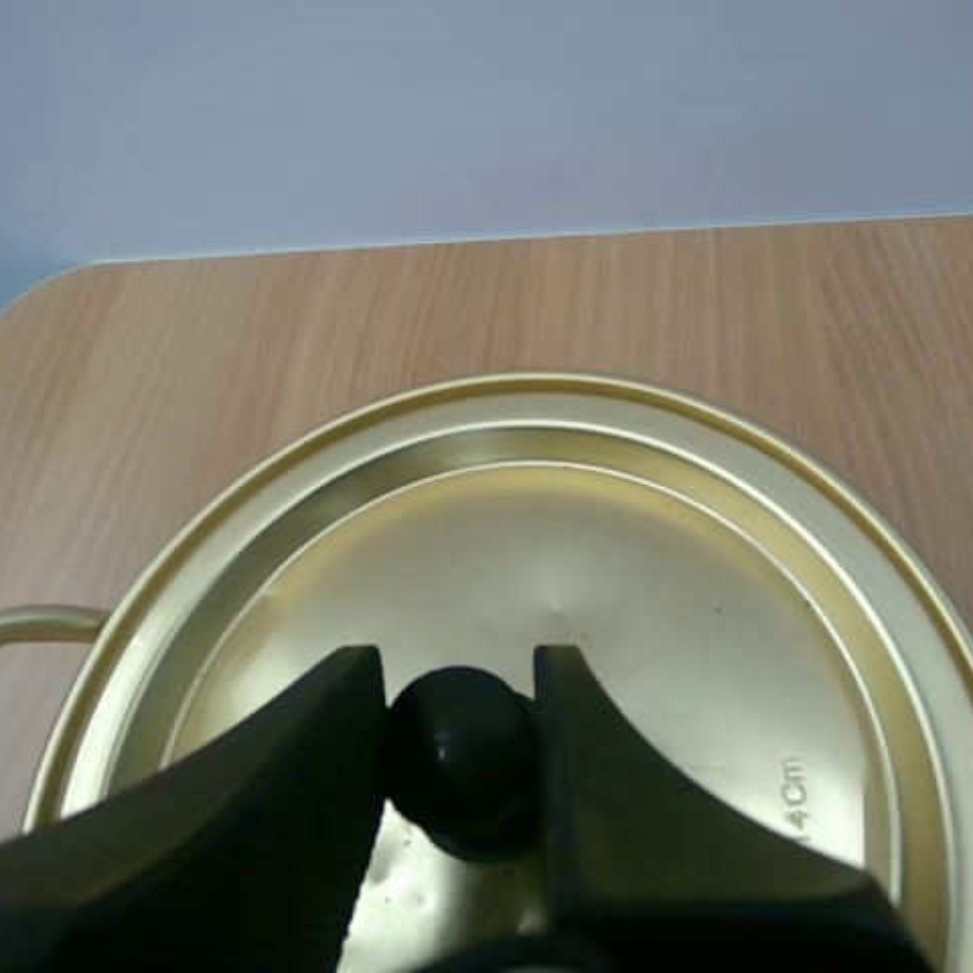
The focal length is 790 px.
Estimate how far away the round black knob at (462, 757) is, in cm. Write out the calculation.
Actual size ≈ 2.8 cm
Edges: (462, 667), (462, 860)
Size in pixels = 860 − 667 = 193 px
Depth = focal length × actual size ÷ size in pixels = 790 × 2.8 ÷ 193 = 11.5 cm
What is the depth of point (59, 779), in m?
0.133
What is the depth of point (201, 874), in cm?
6.6
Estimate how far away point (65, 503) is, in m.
0.244
